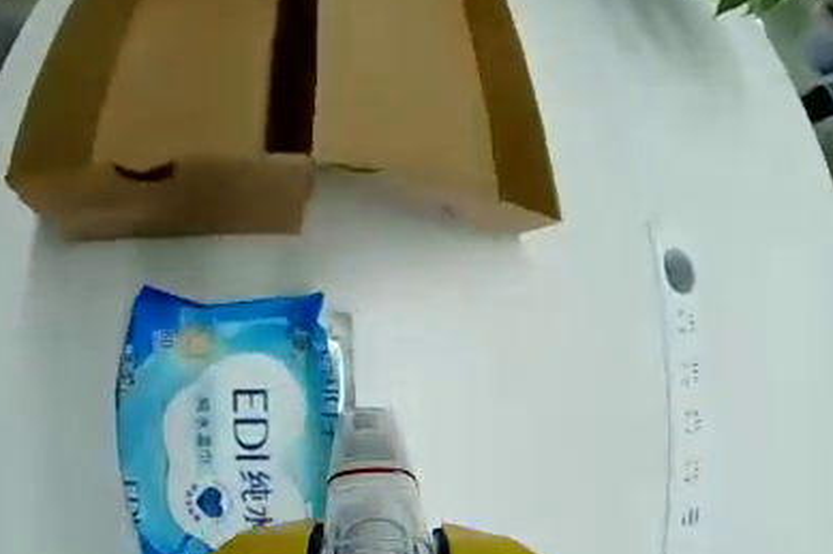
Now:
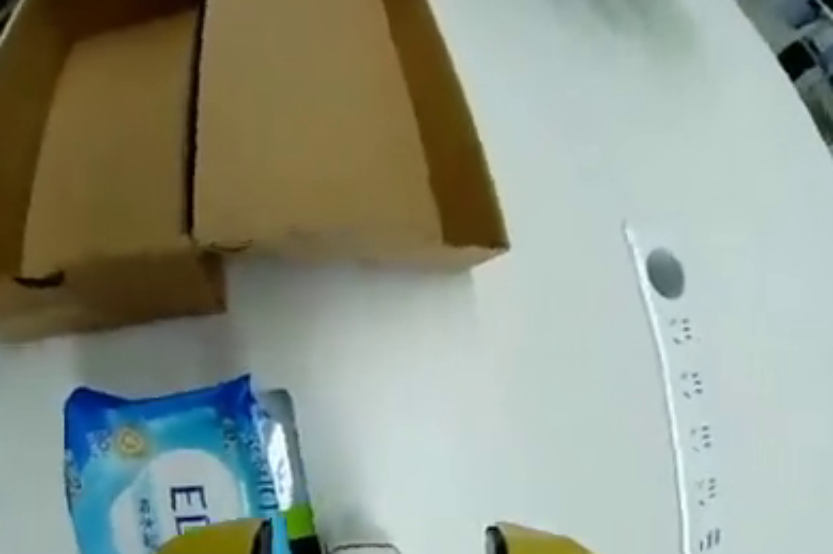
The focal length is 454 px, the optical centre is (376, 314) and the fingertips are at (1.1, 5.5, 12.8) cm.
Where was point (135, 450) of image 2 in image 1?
[202, 350]
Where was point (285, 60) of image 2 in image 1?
[383, 21]
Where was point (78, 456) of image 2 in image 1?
[138, 352]
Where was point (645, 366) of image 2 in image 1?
[651, 350]
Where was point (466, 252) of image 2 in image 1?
[525, 215]
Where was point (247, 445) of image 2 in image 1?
[318, 355]
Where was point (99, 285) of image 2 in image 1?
[186, 190]
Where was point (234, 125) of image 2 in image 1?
[345, 65]
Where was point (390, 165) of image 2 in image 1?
[462, 127]
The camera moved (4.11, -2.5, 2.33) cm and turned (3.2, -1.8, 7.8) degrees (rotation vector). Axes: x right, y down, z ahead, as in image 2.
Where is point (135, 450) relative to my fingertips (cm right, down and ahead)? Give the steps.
Match in image 1: (202, 350)
Lens distortion: too large to triangulate
Estimated depth ≈ 19.2 cm
Right of the camera ≈ -11.7 cm
Down from the camera ≈ 6.6 cm
Offset = (right, down, depth) - fingertips = (-11.7, 6.6, 19.2) - (1.1, 5.5, 12.8) = (-12.8, 1.1, 6.4) cm
Is that point where the fingertips would close? no
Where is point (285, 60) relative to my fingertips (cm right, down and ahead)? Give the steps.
Match in image 1: (383, 21)
Lens distortion: too large to triangulate
Estimated depth ≈ 22.4 cm
Right of the camera ≈ -5.1 cm
Down from the camera ≈ -14.4 cm
Offset = (right, down, depth) - fingertips = (-5.1, -14.4, 22.4) - (1.1, 5.5, 12.8) = (-6.2, -19.9, 9.6) cm
Is that point where the fingertips would close? no
